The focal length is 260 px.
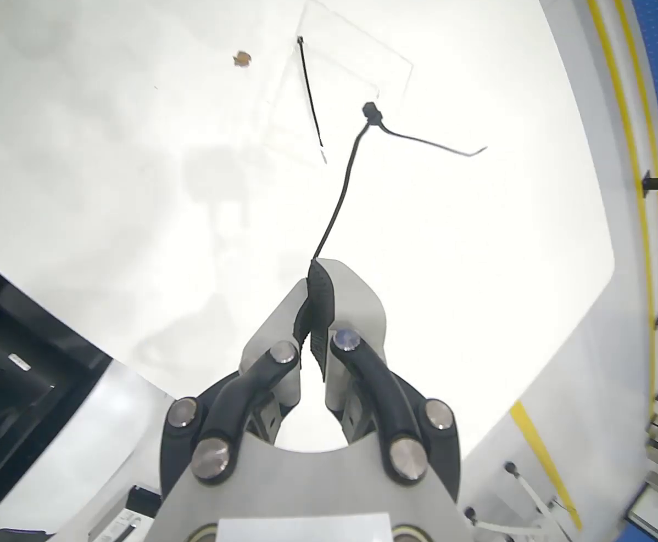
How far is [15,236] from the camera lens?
16.6 centimetres

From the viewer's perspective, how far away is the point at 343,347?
0.079 meters

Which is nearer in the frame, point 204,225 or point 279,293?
point 204,225

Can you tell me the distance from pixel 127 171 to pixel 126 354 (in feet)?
0.485

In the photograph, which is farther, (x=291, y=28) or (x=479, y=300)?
(x=479, y=300)

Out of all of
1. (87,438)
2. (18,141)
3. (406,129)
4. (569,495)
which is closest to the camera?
(18,141)

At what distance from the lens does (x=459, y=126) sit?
0.290 meters

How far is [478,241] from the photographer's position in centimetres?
33.7

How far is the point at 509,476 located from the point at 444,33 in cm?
241.1

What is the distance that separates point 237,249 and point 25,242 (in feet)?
0.487

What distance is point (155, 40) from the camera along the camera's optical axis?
173 millimetres

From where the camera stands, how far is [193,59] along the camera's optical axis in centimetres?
18.5

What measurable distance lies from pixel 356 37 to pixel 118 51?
0.633 feet

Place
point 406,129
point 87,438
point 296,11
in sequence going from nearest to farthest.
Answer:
point 296,11
point 406,129
point 87,438

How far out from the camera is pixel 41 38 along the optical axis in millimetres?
146

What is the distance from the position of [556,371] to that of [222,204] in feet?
7.374

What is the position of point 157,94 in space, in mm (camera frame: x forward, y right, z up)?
(182, -129, 131)

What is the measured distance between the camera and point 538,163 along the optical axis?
0.352m

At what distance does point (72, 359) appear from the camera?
1.496ft

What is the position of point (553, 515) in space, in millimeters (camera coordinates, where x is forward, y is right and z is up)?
(2196, 1957, -2119)

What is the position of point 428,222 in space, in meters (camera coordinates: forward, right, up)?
(0.300, 0.107, 0.051)

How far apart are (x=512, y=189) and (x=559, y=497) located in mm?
3268
